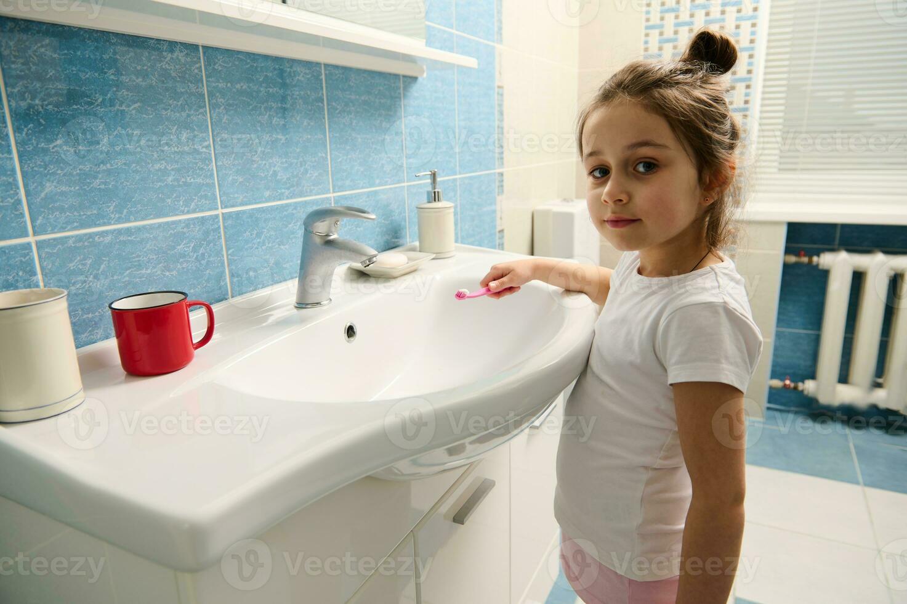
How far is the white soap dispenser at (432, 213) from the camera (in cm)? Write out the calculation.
Opposite edges: (434, 169), (437, 257)
Actual span ≈ 17.5 cm
Apparent span = √((437 − 434)² + (257 − 169)²) = 88 px
Focal length ≈ 590 px
Depth = focal length × actual span / apparent span = 590 × 17.5 / 88 = 117.3 cm
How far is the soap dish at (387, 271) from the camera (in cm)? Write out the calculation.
Opposite edges: (355, 270), (433, 254)
Actual span ≈ 13.8 cm
Apparent span = √((433 − 355)² + (270 − 254)²) = 80 px
Depth = focal length × actual span / apparent span = 590 × 13.8 / 80 = 101.8 cm
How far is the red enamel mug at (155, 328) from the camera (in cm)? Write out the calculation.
Opposite edges: (113, 330), (214, 330)
Actual span ≈ 10.6 cm
Apparent span = 214 − 113 = 101 px
Depth = focal length × actual span / apparent span = 590 × 10.6 / 101 = 61.9 cm
